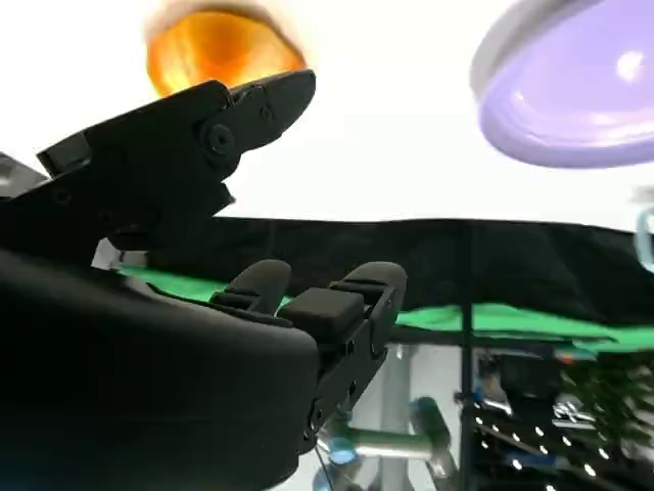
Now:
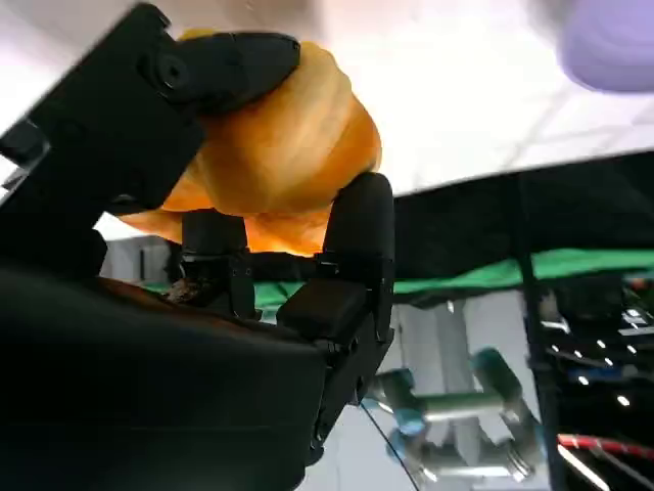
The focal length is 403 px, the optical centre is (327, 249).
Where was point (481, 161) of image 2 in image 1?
[435, 201]
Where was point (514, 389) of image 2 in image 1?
[443, 436]
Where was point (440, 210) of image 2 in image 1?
[403, 251]
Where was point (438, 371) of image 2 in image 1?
[377, 413]
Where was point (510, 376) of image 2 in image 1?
[442, 426]
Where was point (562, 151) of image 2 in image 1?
[497, 207]
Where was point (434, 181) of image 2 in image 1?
[398, 212]
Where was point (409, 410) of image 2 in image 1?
[342, 439]
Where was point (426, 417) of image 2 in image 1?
[357, 449]
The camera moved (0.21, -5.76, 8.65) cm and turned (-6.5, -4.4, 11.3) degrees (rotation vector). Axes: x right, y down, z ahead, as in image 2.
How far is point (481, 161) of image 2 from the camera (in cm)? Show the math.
Same point in image 1: (435, 201)
Lens distortion: small
With the camera's turn undone = (435, 201) rotated by (6.5, 4.4, -11.3) degrees = (455, 128)
Disparity in y = 128 - 161 = -33 px
Pixels from centre = 128 - 249 = -121 px
Depth = (focal length * move down - pixels from centre * move ahead) / disparity = (403 * (-5.76) - (-121) * 8.65) / (-33) = (-2321.28 - (-1046.65)) / (-33) = -1274.63 / (-33) = 38.6 cm
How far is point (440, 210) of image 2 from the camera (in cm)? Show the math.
Same point in image 1: (403, 251)
Lens distortion: small
With the camera's turn undone = (403, 251) rotated by (6.5, 4.4, -11.3) degrees = (430, 187)
Disparity in y = 187 - 210 = -23 px
Pixels from centre = 187 - 249 = -62 px
Depth = (focal length * move down - pixels from centre * move ahead) / disparity = (403 * (-5.76) - (-62) * 8.65) / (-23) = (-2321.28 - (-536.3)) / (-23) = -1784.98 / (-23) = 77.6 cm
